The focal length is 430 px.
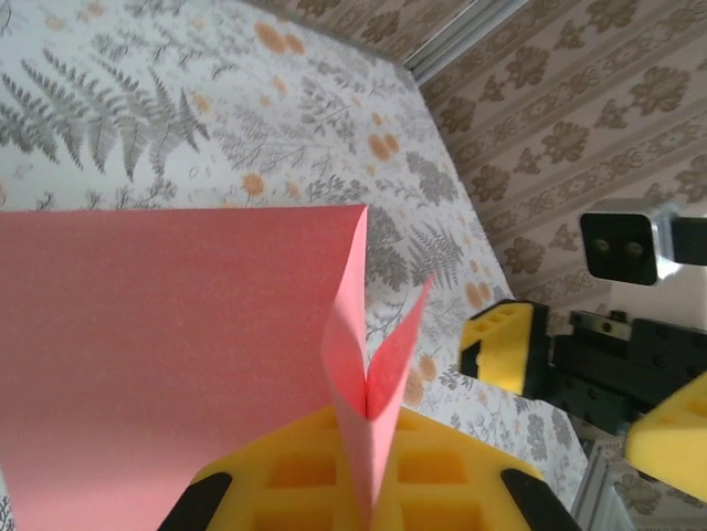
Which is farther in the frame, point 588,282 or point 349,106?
point 588,282

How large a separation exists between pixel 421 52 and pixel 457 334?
1.751ft

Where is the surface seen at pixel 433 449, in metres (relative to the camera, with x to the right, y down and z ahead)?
(0.012, 0.030, 0.069)

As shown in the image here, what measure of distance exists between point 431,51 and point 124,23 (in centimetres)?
56.9

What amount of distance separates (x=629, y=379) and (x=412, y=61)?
2.330 feet

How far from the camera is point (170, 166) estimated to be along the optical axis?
320 mm

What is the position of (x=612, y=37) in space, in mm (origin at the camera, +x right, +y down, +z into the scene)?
(375, -337, 626)

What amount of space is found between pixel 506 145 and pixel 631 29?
0.229m

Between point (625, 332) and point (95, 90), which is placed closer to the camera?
point (625, 332)

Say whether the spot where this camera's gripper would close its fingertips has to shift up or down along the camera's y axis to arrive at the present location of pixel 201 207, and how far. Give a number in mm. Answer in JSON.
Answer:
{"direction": "up", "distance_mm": 79}

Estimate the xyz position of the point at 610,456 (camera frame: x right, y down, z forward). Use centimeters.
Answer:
(41.5, 31.2, 69.9)

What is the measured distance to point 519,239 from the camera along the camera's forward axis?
2.445 feet

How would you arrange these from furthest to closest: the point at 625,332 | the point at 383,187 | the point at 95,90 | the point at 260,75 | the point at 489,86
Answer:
the point at 489,86 → the point at 383,187 → the point at 260,75 → the point at 95,90 → the point at 625,332

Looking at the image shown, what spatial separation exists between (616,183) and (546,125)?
0.471ft

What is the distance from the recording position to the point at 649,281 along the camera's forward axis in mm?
219

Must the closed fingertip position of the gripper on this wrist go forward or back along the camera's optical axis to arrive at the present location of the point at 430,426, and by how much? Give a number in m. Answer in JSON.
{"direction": "back", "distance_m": 0.017}

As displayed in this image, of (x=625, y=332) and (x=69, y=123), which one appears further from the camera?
(x=69, y=123)

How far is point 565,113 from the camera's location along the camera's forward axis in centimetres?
67.7

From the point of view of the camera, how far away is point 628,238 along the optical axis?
0.221m

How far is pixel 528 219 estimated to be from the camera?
2.401 feet

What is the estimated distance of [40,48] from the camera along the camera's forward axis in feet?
0.926

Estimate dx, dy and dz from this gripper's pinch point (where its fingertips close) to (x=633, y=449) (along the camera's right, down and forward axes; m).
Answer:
(0.100, 0.033, 0.063)

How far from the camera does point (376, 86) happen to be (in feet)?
2.065

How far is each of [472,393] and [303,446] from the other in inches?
18.34

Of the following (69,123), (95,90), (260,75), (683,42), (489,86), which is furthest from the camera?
(489,86)

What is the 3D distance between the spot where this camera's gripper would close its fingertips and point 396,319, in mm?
356

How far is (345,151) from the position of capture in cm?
50.2
